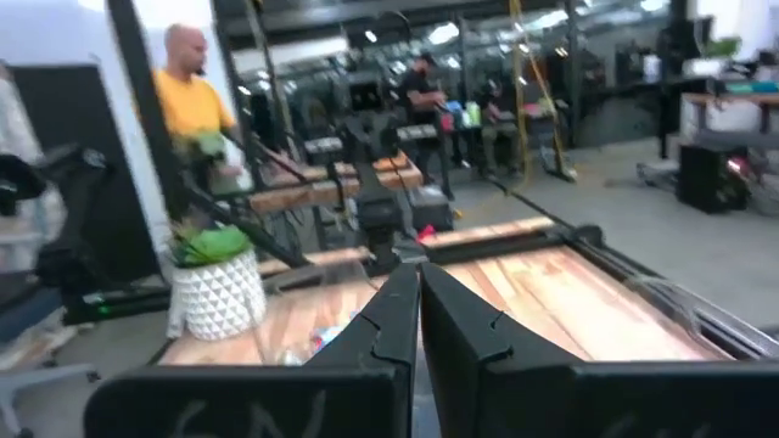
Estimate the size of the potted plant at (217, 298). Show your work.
Physical span ≈ 17.4 cm
Opposite edges: (216, 229), (219, 339)
Span in pixels = sqrt((219 - 216)^2 + (339 - 229)^2) = 110 px
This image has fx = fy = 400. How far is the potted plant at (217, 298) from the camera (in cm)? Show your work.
Distance = focal length * physical span / span in pixels = 400 * 17.4 / 110 = 63.3 cm
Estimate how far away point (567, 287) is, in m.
0.628
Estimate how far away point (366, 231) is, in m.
0.767
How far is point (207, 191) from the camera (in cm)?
185.5
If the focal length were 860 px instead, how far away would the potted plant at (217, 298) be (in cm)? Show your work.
Distance = focal length * physical span / span in pixels = 860 * 17.4 / 110 = 136.0 cm
